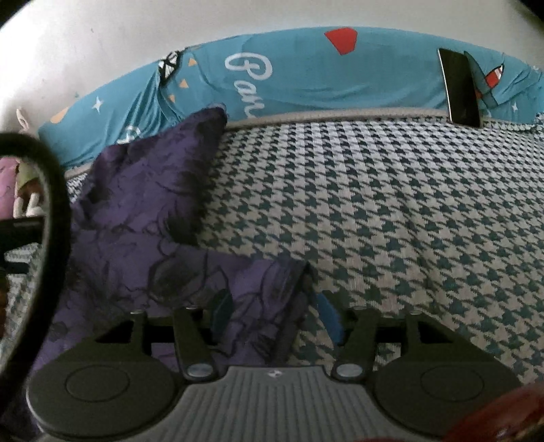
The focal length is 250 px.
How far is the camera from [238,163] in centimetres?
34.3

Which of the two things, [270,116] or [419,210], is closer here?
[419,210]

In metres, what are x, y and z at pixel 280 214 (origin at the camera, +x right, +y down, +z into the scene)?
(0.007, -0.023, 0.268)

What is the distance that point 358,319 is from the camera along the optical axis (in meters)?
0.09

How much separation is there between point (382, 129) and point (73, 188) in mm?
621

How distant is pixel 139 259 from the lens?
215 millimetres

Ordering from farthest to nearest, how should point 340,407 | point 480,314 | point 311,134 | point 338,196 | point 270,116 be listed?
1. point 270,116
2. point 311,134
3. point 338,196
4. point 480,314
5. point 340,407

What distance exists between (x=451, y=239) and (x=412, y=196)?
0.07 metres

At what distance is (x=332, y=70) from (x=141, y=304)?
1.499 ft

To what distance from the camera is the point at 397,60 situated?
34.7 cm

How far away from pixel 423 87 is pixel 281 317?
0.48 metres

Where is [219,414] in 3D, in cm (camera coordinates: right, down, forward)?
(-1.1, 3.7, 4.2)

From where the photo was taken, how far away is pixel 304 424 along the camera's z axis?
0.04 metres

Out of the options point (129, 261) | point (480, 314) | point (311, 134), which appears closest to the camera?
point (480, 314)

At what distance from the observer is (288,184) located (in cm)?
29.6

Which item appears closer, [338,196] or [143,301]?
[143,301]

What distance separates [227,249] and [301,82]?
338mm

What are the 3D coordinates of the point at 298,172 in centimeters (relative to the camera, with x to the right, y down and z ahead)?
(3.0, -7.9, 30.8)

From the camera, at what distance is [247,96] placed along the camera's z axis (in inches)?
16.45

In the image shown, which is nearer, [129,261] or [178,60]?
[129,261]

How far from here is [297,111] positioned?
42.1 centimetres

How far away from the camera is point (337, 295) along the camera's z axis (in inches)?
7.64

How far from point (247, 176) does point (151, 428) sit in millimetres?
307
